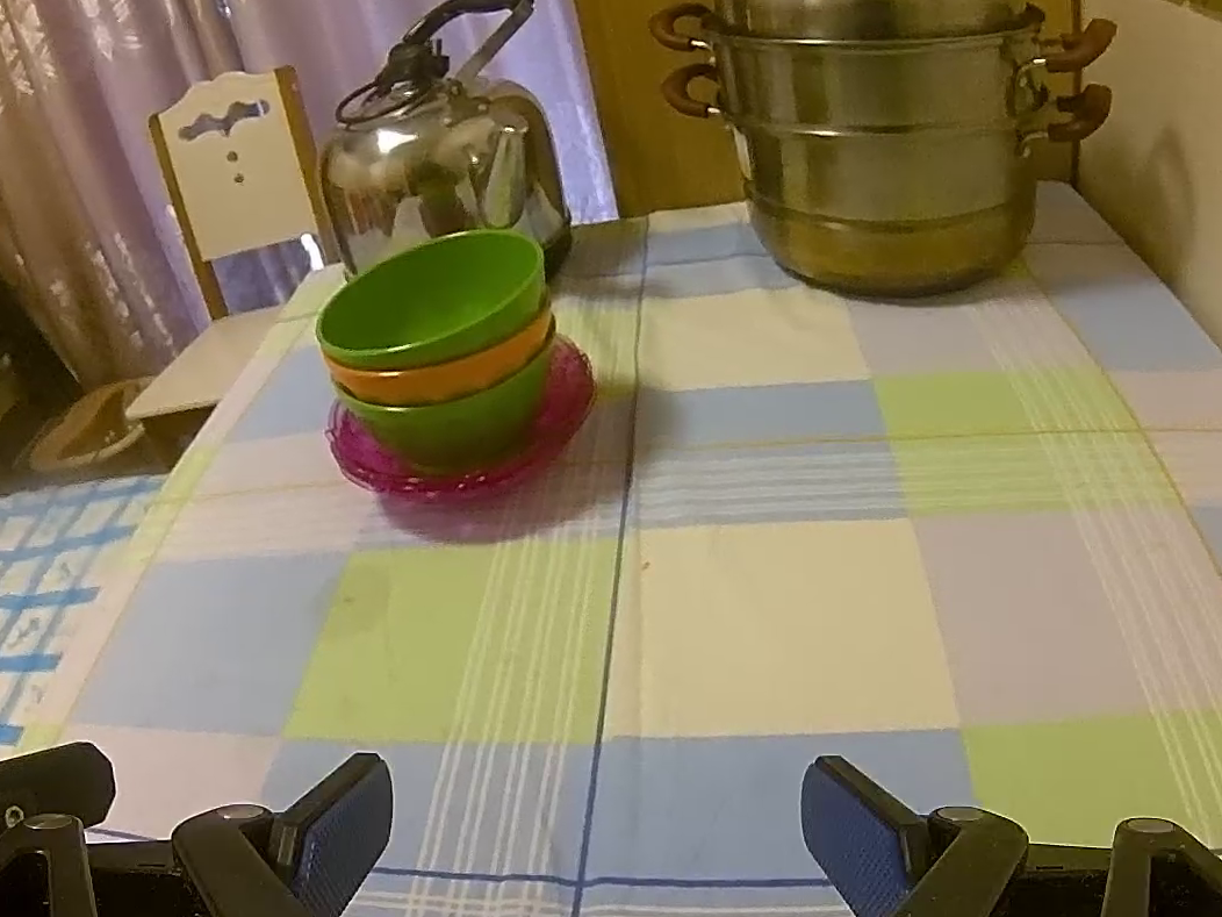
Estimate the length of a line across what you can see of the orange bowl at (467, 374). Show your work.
Physical size: about 12.6 cm
Opposite edges: (341, 390), (545, 341)
Apparent size = sqrt((545 - 341)^2 + (390 - 341)^2) = 210 px
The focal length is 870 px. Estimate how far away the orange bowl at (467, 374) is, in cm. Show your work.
Depth = focal length * physical size / apparent size = 870 * 12.6 / 210 = 52.2 cm
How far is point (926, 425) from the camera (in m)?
0.53
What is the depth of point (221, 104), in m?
1.51
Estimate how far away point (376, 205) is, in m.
0.70
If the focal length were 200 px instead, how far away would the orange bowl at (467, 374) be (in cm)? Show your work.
Depth = focal length * physical size / apparent size = 200 * 12.6 / 210 = 12.0 cm
